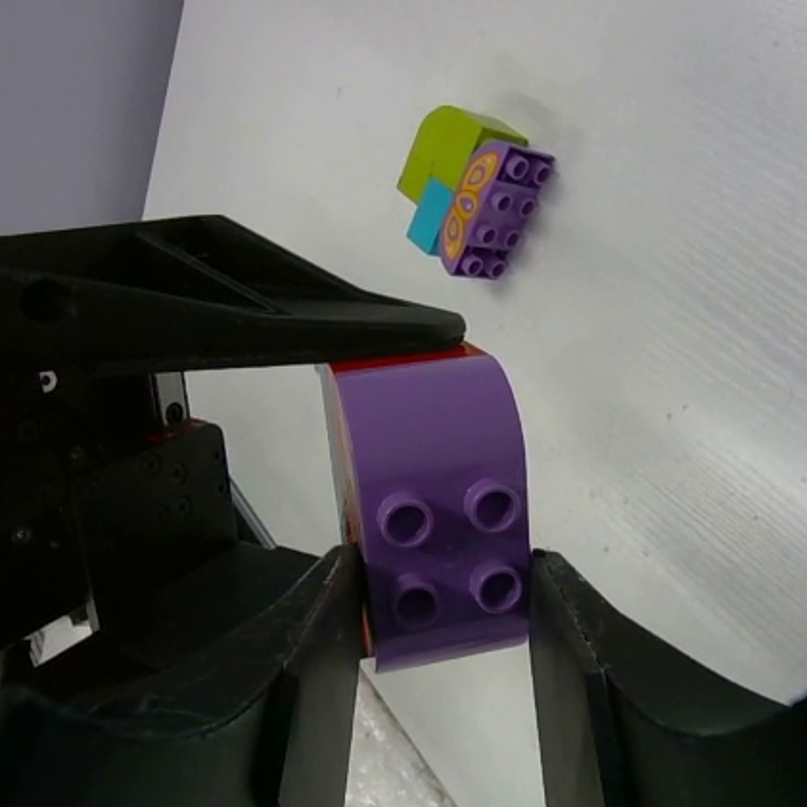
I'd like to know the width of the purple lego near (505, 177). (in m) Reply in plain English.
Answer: Side to side, the width of the purple lego near (505, 177) is about 0.037 m.
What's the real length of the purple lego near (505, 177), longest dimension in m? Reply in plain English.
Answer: From one end to the other, the purple lego near (505, 177) is roughly 0.059 m.
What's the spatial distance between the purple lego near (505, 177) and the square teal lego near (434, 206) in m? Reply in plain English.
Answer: The vector from the purple lego near (505, 177) to the square teal lego near (434, 206) has a length of 0.040 m.
